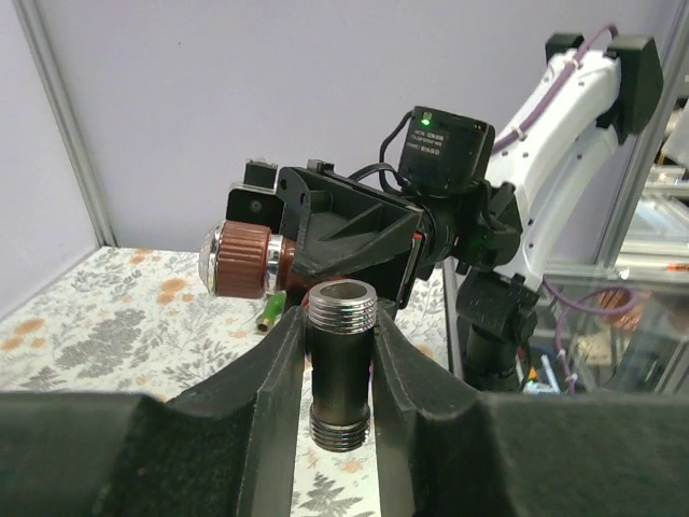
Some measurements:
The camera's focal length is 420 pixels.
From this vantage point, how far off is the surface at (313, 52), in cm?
68 centimetres

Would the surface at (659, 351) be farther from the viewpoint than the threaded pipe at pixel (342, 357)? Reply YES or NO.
YES

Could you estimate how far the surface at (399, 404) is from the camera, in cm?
7 centimetres

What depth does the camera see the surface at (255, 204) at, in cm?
30 centimetres

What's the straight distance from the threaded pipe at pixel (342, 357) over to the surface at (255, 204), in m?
0.21 metres

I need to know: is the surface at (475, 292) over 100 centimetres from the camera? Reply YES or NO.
NO

